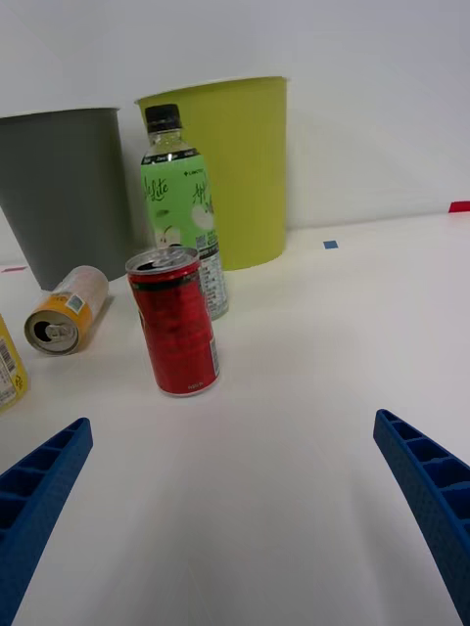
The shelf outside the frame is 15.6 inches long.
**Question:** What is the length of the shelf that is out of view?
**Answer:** 15.6 inches

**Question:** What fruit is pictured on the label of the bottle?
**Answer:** Apples

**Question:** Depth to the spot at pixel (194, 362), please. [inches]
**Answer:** 11 inches.

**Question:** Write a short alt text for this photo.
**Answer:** Drink cans and a bottle stand on a white surface in front of two bins, seen between blue gripper fingers.

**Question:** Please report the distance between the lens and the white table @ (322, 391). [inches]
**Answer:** 11 inches.

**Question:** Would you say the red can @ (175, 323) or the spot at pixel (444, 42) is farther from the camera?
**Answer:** The spot at pixel (444, 42).

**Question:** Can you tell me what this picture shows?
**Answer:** It shows a blue gripper facing a white surface with a few drink cans, a bottle with a green label, and a grey and a yellow-green bin behind them.

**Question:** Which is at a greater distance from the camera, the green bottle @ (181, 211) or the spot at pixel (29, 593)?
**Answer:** The green bottle @ (181, 211).

